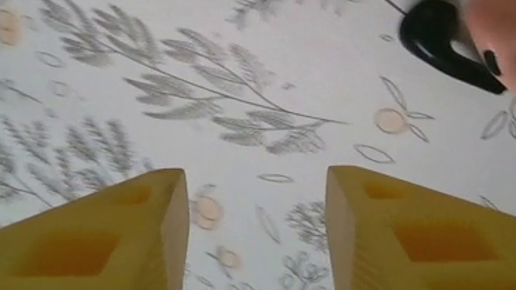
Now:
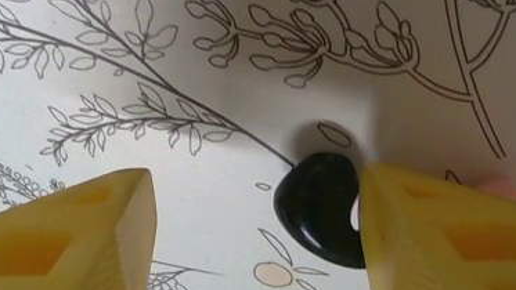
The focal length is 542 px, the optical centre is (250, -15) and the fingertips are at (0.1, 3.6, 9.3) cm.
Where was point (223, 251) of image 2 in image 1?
[352, 101]
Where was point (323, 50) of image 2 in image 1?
out of view
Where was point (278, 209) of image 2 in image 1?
[399, 39]
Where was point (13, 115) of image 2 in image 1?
out of view
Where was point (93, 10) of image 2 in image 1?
out of view
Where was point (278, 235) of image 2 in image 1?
[396, 81]
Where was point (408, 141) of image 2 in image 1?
out of view
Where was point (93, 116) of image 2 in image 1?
out of view
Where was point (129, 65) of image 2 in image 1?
out of view
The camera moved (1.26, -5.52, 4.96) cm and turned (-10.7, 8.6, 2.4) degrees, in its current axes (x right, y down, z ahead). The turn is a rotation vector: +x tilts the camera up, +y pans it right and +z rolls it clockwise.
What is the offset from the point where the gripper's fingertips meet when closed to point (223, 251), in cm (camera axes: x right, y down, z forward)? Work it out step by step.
Same point in image 1: (352, 101)
Lens distortion: small
With the camera's turn undone = (352, 101) rotated by (10.7, -8.6, -2.4) degrees = (271, -6)
Parallax in y = -6 − 251 = -257 px
Pixels from centre = -6 − (-15) = 9 px
Depth = (focal length × move down − pixels from centre × move ahead) / parallax = (542 × (-5.52) − 9 × 4.96) / (-257) = (-2991.84 − 44.64) / (-257) = -3036.48 / (-257) = 11.8 cm
Right of the camera = (x − centre x) × depth / focal length = (223 − 250) × 11.8 / 542 = -0.6 cm
Down from the camera = (y − centre y) × depth / focal length = (251 − (-15)) × 11.8 / 542 = 5.8 cm
From the fingertips = (right, down, depth) − fingertips = (-0.6, 5.8, 11.8) − (0.1, 3.6, 9.3) = (-0.7, 2.2, 2.5) cm
If I closed now, would that point be between the fingertips? no
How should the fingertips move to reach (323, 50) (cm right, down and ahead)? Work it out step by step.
Same point in image 1: out of view, so can't triangulate
Depth by eye ≈ 9.1 cm
Right of the camera = (x − centre x) × depth / focal length = (323 − 250) × 9.1 / 542 = 1.2 cm
Down from the camera = (y − centre y) × depth / focal length = (50 − (-15)) × 9.1 / 542 = 1.1 cm
From the fingertips = (right, down, depth) − fingertips = (1.2, 1.1, 9.1) − (0.1, 3.6, 9.3) = (1.1, -2.5, -0.2) cm
If I closed now, would that point be between the fingertips? no
